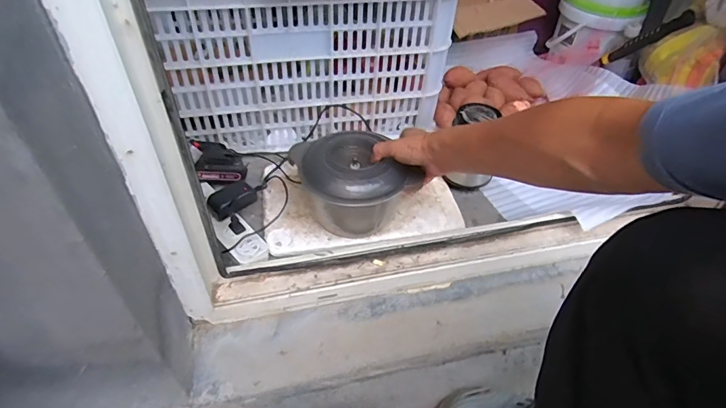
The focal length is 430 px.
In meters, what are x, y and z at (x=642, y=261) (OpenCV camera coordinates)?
(0.192, 0.039, 0.298)

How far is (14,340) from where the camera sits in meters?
0.382

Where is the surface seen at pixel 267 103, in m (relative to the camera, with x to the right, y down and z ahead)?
(-0.171, -0.181, 0.777)

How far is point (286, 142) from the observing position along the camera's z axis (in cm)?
84.6

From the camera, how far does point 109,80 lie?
0.360m

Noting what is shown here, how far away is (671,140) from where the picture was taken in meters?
0.291

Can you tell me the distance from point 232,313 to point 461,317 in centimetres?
32.8

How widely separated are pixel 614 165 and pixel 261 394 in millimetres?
487

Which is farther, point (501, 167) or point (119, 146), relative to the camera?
point (501, 167)

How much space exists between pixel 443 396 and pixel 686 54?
73.0 cm

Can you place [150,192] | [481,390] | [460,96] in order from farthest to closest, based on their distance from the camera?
[460,96] > [481,390] > [150,192]

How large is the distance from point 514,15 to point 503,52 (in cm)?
16.3

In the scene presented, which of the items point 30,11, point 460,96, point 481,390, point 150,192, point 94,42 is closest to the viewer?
point 30,11

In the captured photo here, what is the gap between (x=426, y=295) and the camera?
2.181ft

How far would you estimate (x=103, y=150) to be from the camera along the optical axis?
38.4 cm

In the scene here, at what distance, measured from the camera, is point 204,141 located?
789 millimetres

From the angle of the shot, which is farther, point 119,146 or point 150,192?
point 150,192

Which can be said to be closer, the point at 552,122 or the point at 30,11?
the point at 30,11

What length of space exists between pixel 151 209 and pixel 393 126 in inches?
21.01

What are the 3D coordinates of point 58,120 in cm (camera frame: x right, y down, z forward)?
(-22.3, -6.1, 31.8)

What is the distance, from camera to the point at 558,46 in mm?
1068

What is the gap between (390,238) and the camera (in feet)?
2.263

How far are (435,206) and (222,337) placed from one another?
1.288 feet
